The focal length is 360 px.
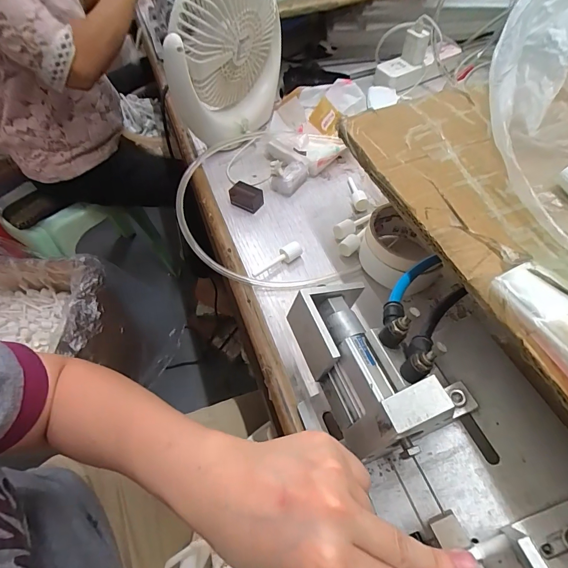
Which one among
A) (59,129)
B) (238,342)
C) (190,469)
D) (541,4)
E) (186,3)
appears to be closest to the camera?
(190,469)

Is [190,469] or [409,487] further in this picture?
[409,487]

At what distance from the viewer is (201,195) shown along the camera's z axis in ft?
1.532

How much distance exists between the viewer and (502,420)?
251mm

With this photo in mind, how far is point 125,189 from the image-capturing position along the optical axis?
0.877 meters

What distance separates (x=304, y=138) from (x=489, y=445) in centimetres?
39.2

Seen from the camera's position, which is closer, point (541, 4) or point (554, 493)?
point (554, 493)

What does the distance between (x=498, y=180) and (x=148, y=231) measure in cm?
112.9

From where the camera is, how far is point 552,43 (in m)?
0.274

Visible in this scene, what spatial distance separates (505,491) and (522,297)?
0.422ft

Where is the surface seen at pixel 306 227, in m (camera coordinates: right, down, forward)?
(0.027, -0.070, 0.445)

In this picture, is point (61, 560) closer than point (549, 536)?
No

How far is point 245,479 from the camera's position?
19.3 cm

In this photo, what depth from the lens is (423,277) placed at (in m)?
0.381

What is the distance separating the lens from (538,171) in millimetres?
274

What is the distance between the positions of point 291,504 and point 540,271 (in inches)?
7.14

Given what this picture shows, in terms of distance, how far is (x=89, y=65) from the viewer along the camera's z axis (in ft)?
2.382

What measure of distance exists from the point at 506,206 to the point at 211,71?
37.3 cm

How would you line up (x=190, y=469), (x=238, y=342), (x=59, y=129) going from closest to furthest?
(x=190, y=469)
(x=59, y=129)
(x=238, y=342)

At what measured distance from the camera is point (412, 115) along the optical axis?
32.6 cm

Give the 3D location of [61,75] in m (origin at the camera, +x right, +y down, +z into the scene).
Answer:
(-0.374, -0.350, 0.593)

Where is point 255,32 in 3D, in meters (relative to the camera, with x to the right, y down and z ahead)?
(-0.037, -0.332, 0.469)

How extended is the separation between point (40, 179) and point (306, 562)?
36.84 inches
